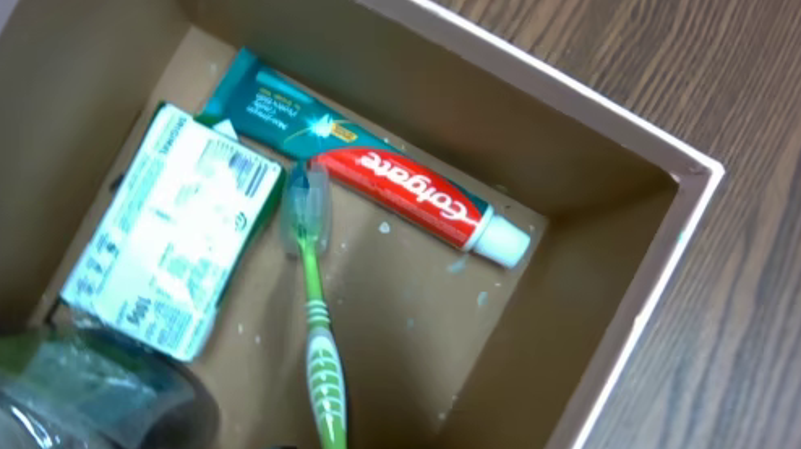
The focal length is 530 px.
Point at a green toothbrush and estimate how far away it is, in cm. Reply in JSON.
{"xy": [307, 195], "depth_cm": 20.9}
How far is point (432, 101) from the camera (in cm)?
17.9
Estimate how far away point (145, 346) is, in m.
0.20
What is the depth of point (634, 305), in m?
0.14
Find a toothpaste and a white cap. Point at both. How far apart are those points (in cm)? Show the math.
Toothpaste: at (274, 112), depth ≈ 21.7 cm
White cap: at (501, 243), depth ≈ 21.9 cm
Gap across the image ≈ 10.8 cm
Depth gap = 21.9 - 21.7 = 0.2 cm
Straight-line distance = √(gap across the image² + depth gap²) = √(10.8² + 0.2²) = 10.8 cm
